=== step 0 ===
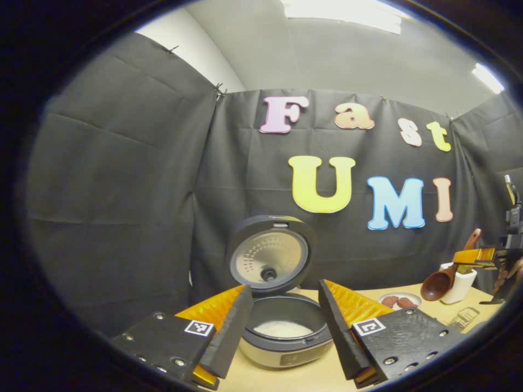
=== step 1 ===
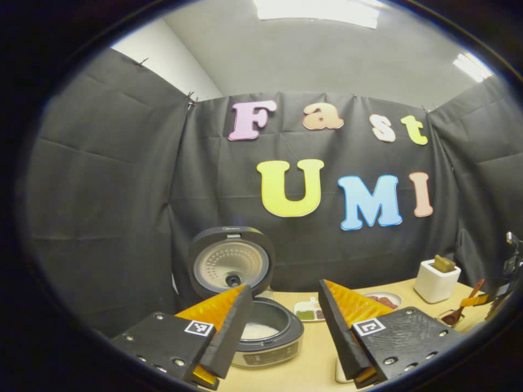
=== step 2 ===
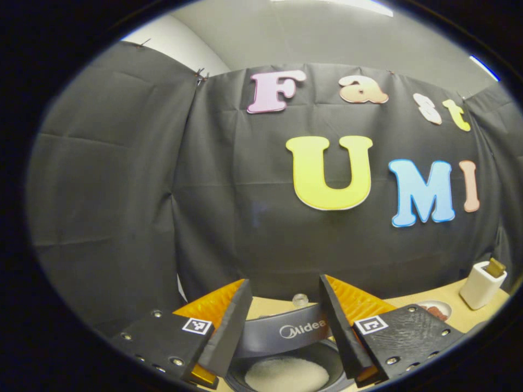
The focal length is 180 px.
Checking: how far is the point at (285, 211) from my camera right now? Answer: 0.651 m
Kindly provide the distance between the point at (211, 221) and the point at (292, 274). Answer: 0.420 m
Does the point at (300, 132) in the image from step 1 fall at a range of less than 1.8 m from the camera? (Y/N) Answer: Y
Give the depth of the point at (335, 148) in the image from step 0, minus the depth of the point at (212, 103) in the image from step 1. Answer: -0.240 m
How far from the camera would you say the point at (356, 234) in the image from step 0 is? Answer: 0.757 m
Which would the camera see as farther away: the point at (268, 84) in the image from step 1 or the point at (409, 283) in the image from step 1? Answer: The point at (268, 84) in the image from step 1
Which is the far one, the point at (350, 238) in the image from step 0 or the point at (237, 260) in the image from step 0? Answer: The point at (350, 238) in the image from step 0
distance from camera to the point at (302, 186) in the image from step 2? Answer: 0.636 m
